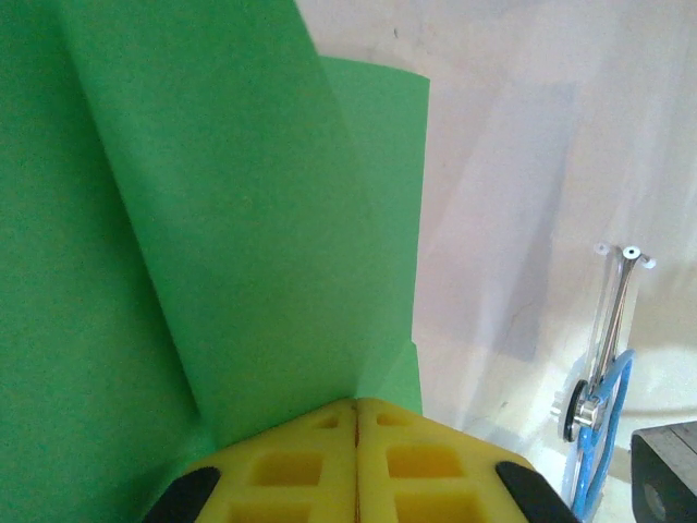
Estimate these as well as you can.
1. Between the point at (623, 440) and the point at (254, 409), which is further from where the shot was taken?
the point at (623, 440)
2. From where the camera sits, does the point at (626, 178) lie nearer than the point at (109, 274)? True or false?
false
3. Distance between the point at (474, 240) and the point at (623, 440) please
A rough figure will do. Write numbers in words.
six hundred twenty-five millimetres
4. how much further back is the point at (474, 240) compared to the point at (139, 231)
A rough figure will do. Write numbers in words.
seventy-eight millimetres
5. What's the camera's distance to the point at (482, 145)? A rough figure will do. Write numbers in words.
one hundred twenty-seven millimetres
